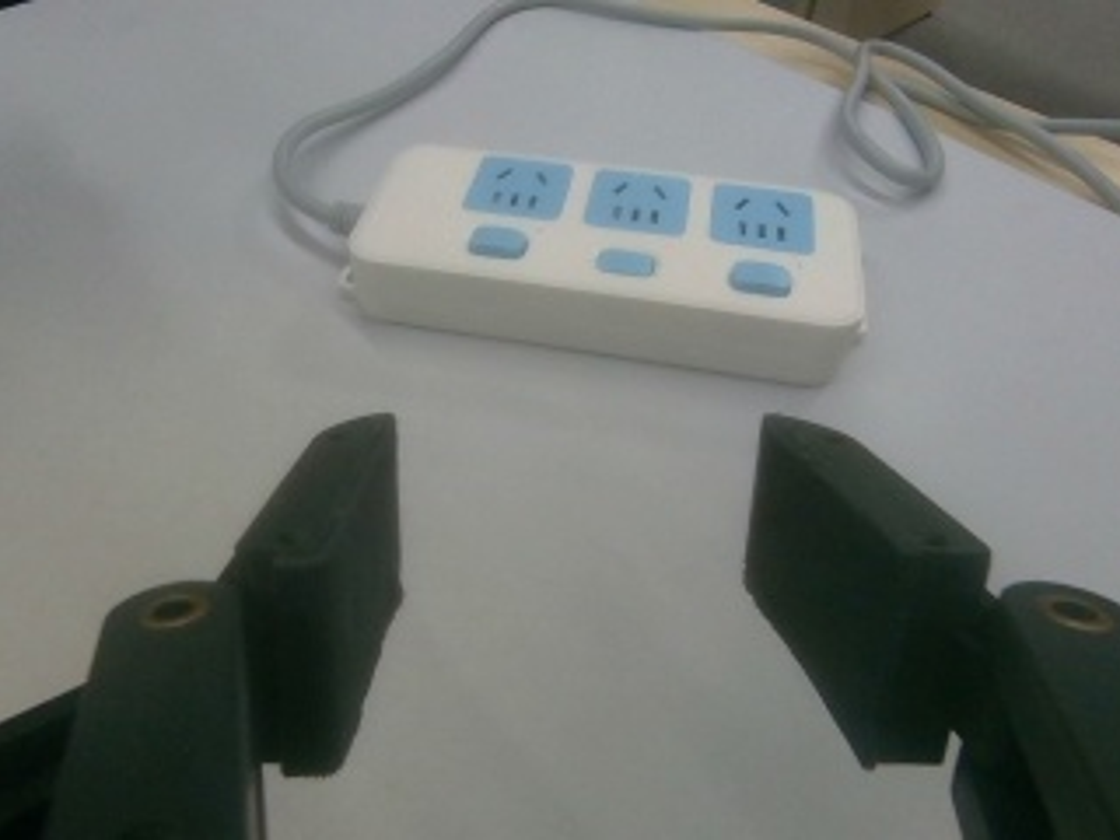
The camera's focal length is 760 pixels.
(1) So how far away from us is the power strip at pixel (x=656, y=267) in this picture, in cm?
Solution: Around 24.3cm.
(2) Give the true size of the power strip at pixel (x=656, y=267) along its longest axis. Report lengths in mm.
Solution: It comes to about 165mm.
